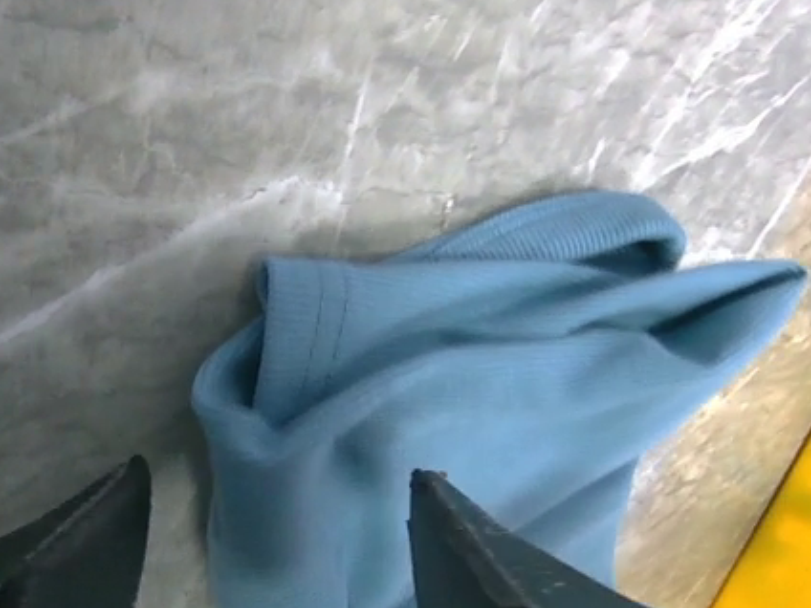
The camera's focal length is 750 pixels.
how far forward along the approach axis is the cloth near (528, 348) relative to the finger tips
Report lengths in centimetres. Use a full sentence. The along-axis distance from the fingertips to the cloth near (528, 348) works out to 4.4 cm.
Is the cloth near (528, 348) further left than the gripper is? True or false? False.
